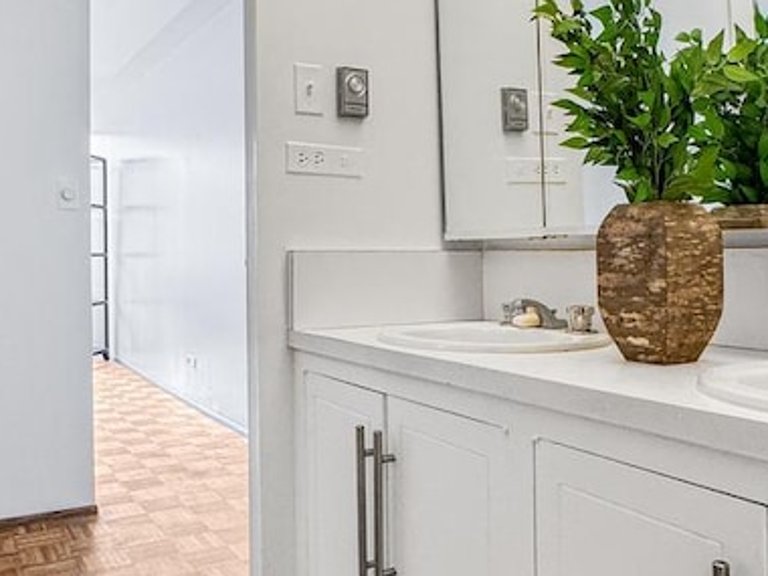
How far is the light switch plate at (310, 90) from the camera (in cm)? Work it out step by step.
Edge pixels: (310, 64), (310, 116)
Physical span ≈ 12.3 cm
Span in the image = 116 − 64 = 52 px
Focal length ≈ 800 px
Distance from the camera = focal length × physical span ÷ span in the image = 800 × 12.3 ÷ 52 = 189.2 cm
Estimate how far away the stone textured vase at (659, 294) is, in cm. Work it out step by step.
Edge pixels: (661, 202), (662, 366)
Physical span ≈ 25.2 cm
Span in the image = √((662 − 661)² + (366 − 202)²) = 164 px
Distance from the camera = focal length × physical span ÷ span in the image = 800 × 25.2 ÷ 164 = 122.9 cm
